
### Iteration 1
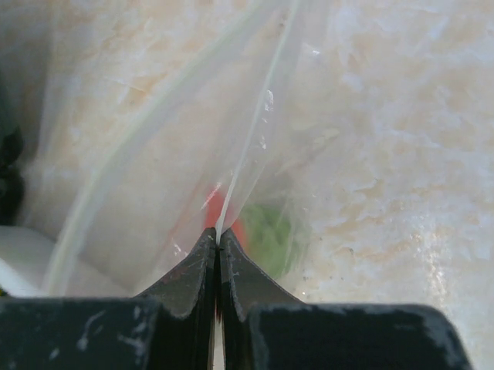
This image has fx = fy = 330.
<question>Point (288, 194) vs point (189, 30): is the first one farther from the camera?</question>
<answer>No</answer>
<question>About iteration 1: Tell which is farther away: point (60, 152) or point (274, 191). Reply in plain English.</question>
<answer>Point (60, 152) is the farther one.</answer>
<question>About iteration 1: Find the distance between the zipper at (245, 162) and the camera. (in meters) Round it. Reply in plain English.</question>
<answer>Maybe 0.36 m.</answer>

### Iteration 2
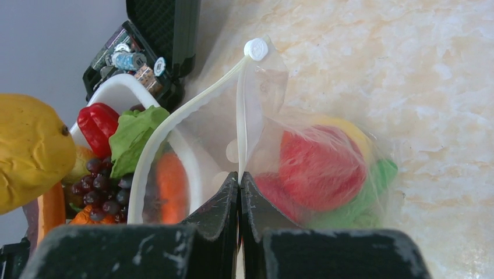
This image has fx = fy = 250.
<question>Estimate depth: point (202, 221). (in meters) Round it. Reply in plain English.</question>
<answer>Looks like 0.08 m.</answer>
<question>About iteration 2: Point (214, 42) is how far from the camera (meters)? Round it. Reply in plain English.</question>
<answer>Around 0.54 m.</answer>
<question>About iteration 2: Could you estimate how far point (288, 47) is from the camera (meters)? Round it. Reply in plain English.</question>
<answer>Looks like 0.44 m.</answer>

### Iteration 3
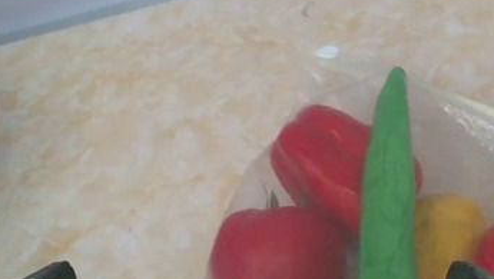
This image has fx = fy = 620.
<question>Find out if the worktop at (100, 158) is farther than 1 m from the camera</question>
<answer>No</answer>
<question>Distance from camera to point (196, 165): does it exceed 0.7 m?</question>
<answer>No</answer>
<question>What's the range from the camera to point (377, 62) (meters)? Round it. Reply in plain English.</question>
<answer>Its depth is about 0.49 m.</answer>
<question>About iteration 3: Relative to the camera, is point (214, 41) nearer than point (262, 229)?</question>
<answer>No</answer>
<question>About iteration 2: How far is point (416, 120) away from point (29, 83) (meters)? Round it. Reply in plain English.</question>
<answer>~0.86 m</answer>
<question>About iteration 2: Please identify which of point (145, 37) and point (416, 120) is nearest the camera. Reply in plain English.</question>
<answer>Point (416, 120) is closest.</answer>
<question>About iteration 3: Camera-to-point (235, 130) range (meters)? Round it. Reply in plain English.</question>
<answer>About 0.51 m.</answer>
